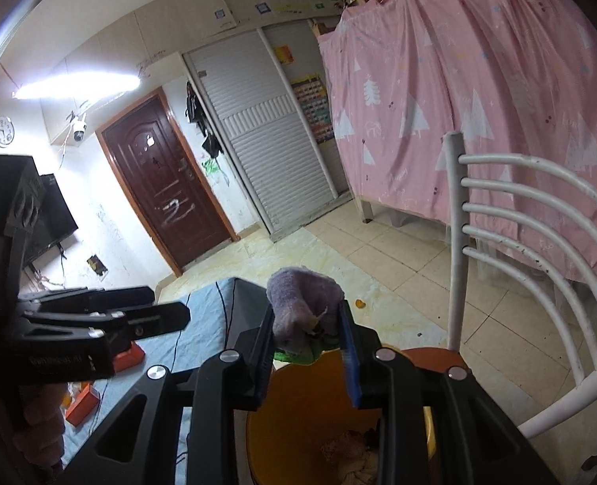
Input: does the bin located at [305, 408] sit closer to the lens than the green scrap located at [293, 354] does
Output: nope
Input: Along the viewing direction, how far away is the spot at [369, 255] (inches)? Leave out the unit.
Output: 60.4
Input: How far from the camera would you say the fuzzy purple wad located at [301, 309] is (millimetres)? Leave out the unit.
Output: 107
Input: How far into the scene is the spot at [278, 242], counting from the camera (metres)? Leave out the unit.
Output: 2.263
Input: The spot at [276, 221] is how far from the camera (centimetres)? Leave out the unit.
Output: 226.2
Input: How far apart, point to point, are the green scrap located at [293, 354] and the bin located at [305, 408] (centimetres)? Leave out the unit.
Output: 32.9
